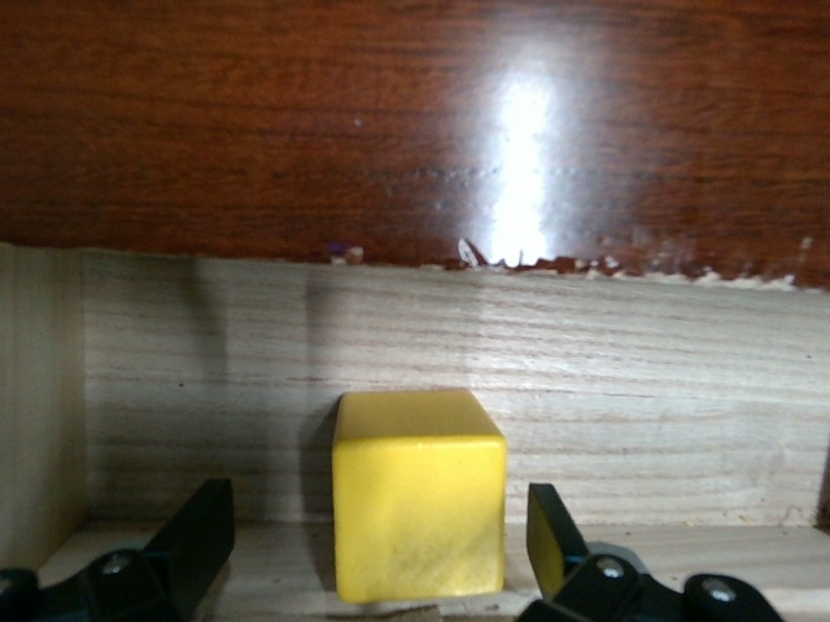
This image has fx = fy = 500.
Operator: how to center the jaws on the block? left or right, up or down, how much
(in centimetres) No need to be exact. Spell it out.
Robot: one centimetre right, then two centimetres up
